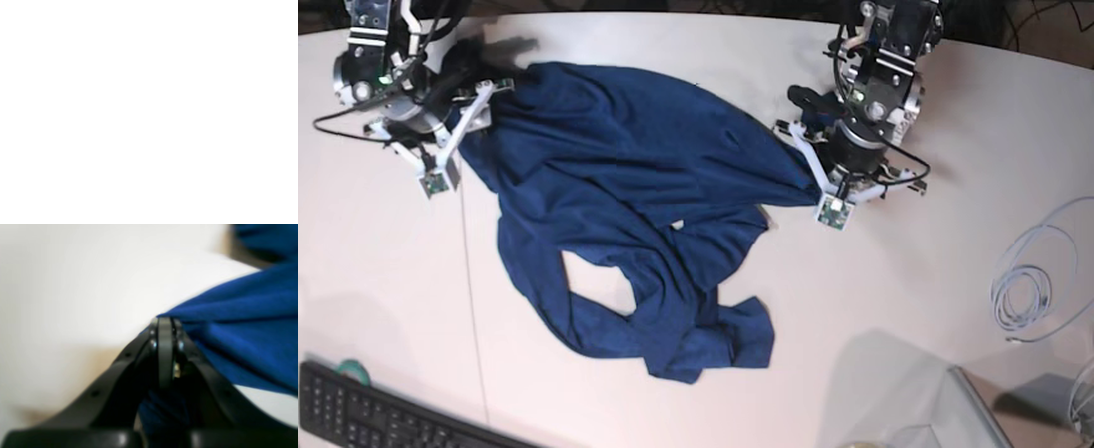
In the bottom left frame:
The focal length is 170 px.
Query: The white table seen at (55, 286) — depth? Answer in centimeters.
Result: 15 cm, roughly.
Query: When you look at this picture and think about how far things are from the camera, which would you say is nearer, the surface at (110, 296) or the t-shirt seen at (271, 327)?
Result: The nearer one is the t-shirt seen at (271, 327).
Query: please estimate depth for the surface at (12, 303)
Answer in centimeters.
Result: Roughly 18 cm from the viewpoint.
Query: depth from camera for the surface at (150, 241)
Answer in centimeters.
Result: About 12 cm from the camera.
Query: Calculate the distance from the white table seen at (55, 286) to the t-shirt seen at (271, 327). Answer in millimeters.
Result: Somewhere around 174 mm.
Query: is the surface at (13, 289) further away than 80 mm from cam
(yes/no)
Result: yes
